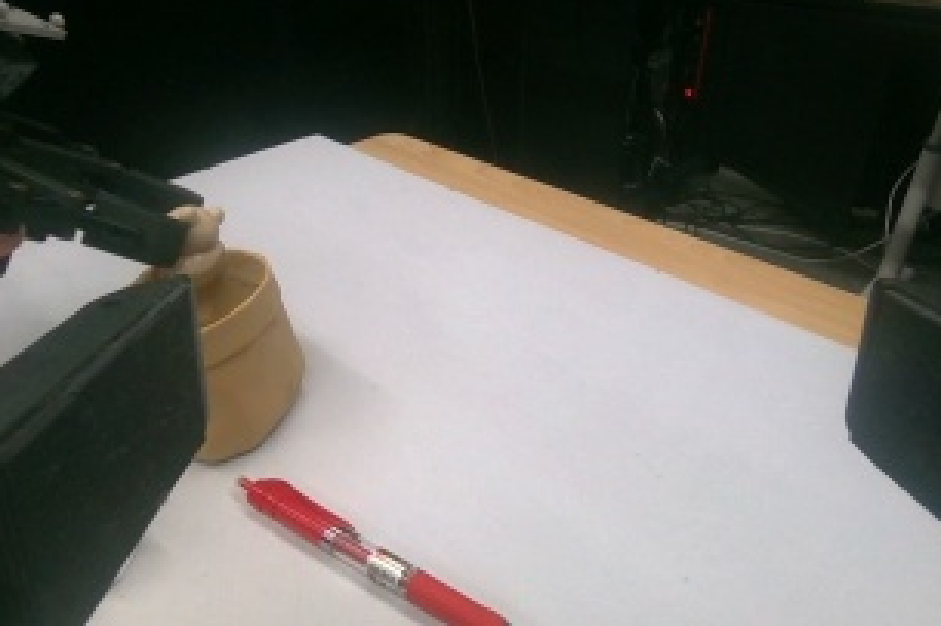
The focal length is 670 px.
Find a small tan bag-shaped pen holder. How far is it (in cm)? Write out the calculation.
Position in the image: (251, 356)
Opposite edges: (248, 253), (252, 448)
Size in the image = sqrt((252 - 248)**2 + (448 - 253)**2) = 195 px
True size ~ 9.3 cm
Depth = focal length * true size / size in the image = 670 * 9.3 / 195 = 32.0 cm
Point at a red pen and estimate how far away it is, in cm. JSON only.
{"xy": [276, 498], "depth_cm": 28.4}
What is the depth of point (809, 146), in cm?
174.4
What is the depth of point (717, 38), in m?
1.979
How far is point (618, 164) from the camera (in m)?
1.682
